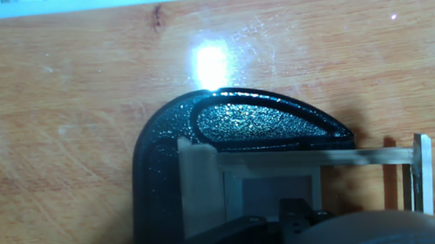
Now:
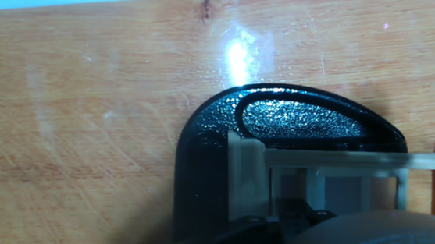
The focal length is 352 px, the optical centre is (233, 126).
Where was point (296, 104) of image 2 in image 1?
[249, 107]
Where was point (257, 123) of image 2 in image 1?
[212, 127]
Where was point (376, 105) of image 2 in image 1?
[327, 105]
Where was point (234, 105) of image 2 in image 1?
[188, 111]
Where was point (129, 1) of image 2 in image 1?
[79, 11]
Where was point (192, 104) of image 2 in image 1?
[148, 112]
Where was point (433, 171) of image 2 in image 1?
[383, 166]
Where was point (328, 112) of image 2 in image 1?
[280, 114]
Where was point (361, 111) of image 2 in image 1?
[311, 111]
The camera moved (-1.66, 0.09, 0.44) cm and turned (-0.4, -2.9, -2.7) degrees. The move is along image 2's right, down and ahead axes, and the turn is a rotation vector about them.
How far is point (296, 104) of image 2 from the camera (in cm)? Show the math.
Match in image 1: (249, 107)
Lens distortion: small
Without the rotation = (249, 107) rotated by (0.4, 2.9, 2.7) degrees = (268, 106)
Parallax in x = 268 − 296 = -28 px
Pixels from centre = 268 − 233 = 35 px
Depth = (focal length × move right − pixels from centre × move ahead) / parallax = (352 × (-1.66) − 35 × 0.44) / (-28) = (-584.32 − 15.4) / (-28) = -599.72 / (-28) = 21.4 cm
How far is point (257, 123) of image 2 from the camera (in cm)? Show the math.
Match in image 1: (212, 127)
Lens distortion: small
Without the rotation = (212, 127) rotated by (0.4, 2.9, 2.7) degrees = (230, 124)
Parallax in x = 230 − 257 = -27 px
Pixels from centre = 230 − 233 = -3 px
Depth = (focal length × move right − pixels from centre × move ahead) / parallax = (352 × (-1.66) − (-3) × 0.44) / (-27) = (-584.32 − (-1.32)) / (-27) = -583 / (-27) = 21.6 cm
